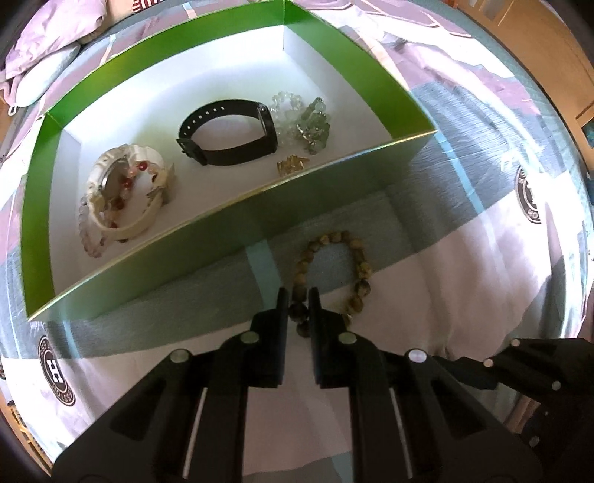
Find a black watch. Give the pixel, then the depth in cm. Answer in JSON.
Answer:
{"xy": [230, 130], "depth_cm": 16.6}

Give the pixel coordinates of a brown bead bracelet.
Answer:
[358, 259]

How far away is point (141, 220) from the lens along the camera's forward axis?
0.13 metres

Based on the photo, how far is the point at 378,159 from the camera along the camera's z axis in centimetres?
9.9

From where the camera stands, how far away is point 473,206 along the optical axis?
0.17 m

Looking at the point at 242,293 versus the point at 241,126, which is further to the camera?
the point at 241,126

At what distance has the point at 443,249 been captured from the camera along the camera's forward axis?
6.13 inches

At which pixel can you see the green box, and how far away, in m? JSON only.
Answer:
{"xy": [222, 230], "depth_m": 0.096}

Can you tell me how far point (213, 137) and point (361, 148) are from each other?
11.8 centimetres

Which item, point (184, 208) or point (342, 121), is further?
point (342, 121)

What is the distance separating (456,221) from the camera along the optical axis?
0.16m

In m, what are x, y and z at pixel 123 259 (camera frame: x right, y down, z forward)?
(-0.068, 0.009, 0.071)

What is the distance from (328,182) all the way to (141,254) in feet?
0.28

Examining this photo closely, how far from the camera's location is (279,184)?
80 millimetres

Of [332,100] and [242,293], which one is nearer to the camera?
[242,293]

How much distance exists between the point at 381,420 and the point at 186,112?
24.0 cm

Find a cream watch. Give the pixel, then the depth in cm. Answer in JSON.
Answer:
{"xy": [126, 193], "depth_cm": 14.1}

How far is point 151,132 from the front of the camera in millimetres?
164

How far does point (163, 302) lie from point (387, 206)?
0.17m

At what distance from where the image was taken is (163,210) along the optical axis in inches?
5.82

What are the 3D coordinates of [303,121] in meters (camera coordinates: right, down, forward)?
(0.005, -0.091, 0.164)
